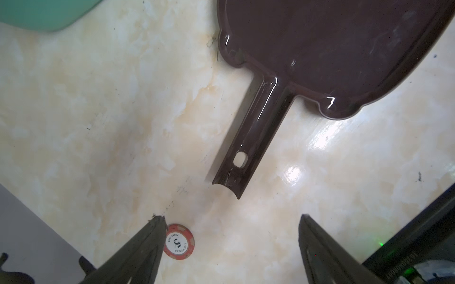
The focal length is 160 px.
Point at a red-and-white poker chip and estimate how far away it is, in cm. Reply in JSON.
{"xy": [179, 246], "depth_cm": 18.2}
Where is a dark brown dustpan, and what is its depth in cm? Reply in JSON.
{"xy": [334, 52], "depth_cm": 13.1}
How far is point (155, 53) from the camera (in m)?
0.156
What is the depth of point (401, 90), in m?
0.134
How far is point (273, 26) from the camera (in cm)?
13.5
